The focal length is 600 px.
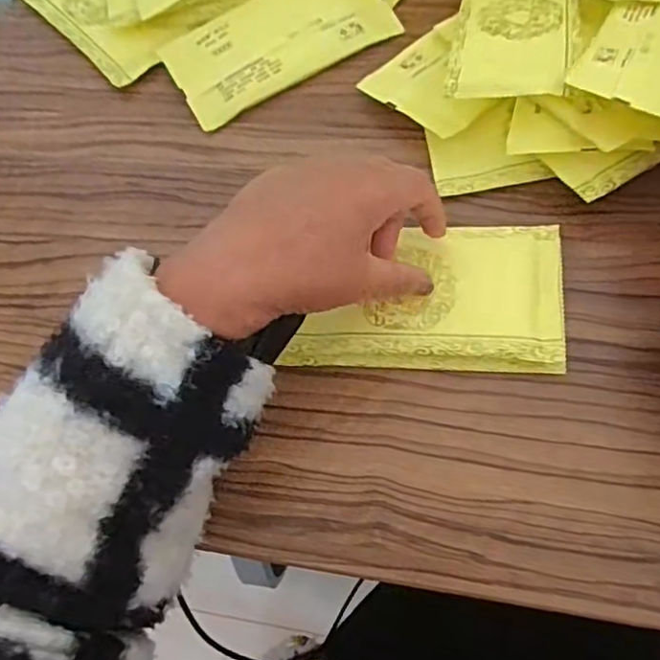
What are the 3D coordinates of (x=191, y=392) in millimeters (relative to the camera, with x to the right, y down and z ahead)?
(-61, 28, 270)

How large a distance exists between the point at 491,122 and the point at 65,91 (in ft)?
1.10

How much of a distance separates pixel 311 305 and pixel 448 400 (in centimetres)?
11.5

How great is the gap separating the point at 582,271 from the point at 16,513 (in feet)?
1.11

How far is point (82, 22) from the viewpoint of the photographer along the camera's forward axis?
514 millimetres

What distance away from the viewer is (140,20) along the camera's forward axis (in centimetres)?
48.8

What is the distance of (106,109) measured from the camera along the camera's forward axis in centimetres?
48.4

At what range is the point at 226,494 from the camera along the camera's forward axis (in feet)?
1.10

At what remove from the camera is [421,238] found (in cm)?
37.5

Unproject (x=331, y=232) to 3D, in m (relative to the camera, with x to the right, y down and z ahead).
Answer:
(0.001, -0.046, 0.286)

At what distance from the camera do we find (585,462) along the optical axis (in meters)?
0.32

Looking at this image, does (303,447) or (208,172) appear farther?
(208,172)

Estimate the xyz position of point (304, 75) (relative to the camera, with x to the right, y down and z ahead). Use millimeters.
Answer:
(-19, -192, 462)

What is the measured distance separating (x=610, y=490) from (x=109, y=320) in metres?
0.27

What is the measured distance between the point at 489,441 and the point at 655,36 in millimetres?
268

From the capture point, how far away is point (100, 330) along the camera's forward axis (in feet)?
0.87

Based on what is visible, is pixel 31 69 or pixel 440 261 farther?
pixel 31 69

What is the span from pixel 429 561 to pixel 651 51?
32.5 centimetres

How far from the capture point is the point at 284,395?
36.3cm

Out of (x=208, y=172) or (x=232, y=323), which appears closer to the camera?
(x=232, y=323)

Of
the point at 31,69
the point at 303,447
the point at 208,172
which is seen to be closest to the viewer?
the point at 303,447

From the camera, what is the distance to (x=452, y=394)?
354 mm

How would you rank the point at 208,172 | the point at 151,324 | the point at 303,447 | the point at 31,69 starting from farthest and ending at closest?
the point at 31,69 → the point at 208,172 → the point at 303,447 → the point at 151,324
